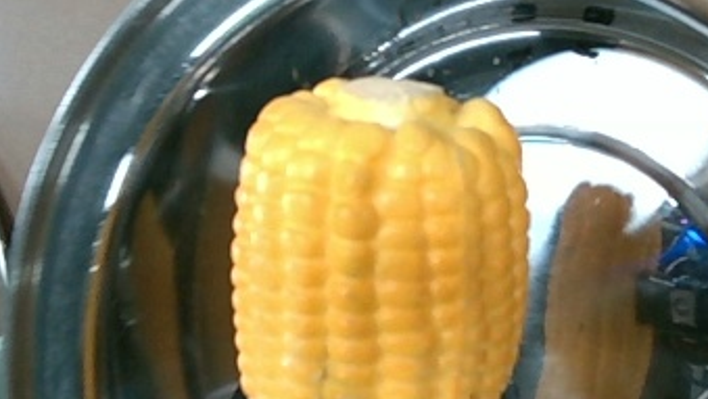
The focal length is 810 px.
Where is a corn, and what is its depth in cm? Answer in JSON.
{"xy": [381, 214], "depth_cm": 11.2}
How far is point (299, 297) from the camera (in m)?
0.12
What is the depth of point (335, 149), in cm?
11.3
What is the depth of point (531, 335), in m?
0.26
